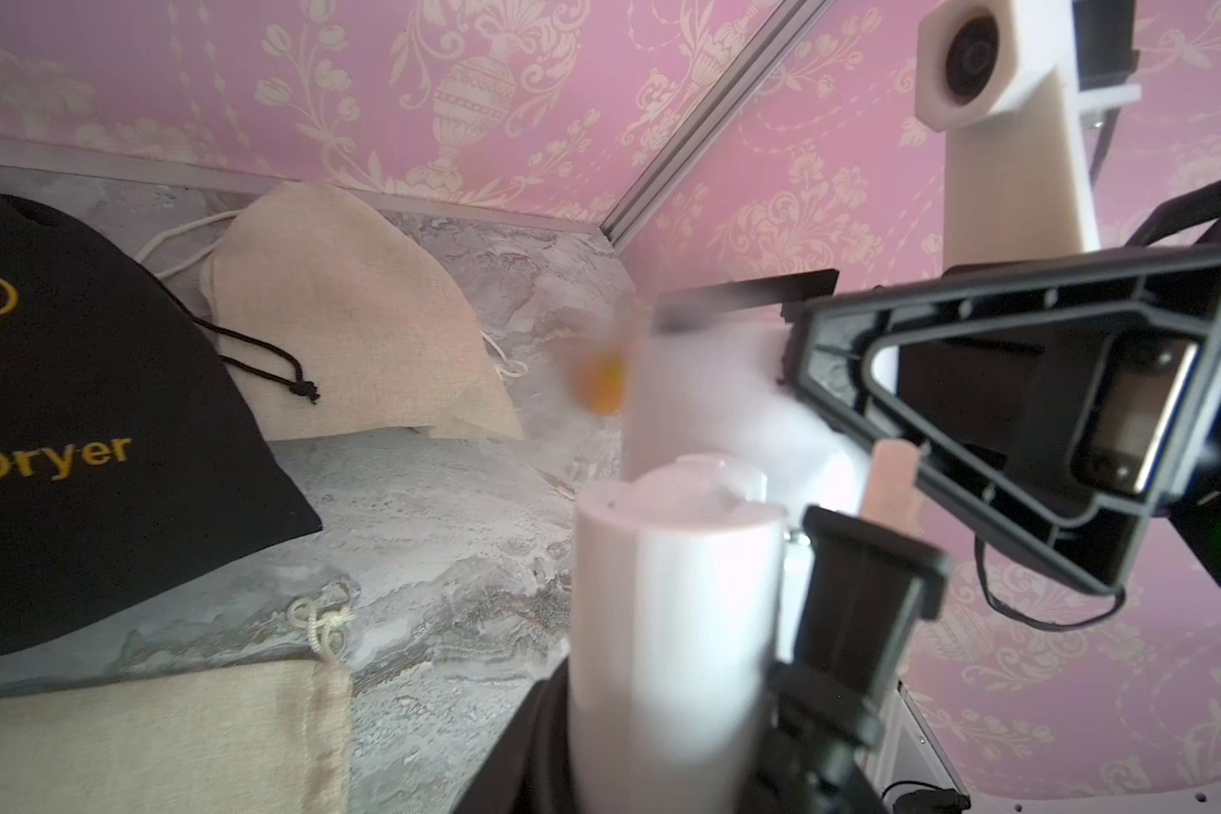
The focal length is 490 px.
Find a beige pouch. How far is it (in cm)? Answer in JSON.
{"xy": [317, 280], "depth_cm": 32.6}
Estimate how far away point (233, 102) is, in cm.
36.7
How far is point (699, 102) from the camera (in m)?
0.675
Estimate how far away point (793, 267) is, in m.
0.692
